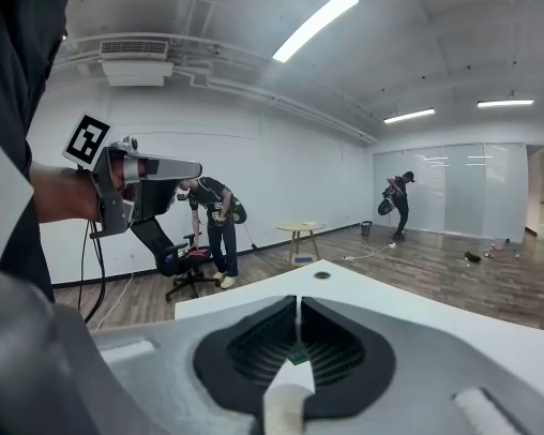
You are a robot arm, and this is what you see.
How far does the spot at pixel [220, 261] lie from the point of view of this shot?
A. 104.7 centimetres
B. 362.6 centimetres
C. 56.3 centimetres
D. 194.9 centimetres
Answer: D
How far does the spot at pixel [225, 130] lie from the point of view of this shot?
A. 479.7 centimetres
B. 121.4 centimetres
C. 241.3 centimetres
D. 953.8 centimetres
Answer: C
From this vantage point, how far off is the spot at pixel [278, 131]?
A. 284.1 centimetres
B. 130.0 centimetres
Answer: A
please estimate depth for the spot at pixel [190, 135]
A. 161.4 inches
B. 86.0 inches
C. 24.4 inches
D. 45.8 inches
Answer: B
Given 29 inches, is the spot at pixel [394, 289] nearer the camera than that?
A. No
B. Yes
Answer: B
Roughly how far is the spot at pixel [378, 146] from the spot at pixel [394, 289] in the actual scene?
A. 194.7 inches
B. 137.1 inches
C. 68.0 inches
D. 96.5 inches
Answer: A
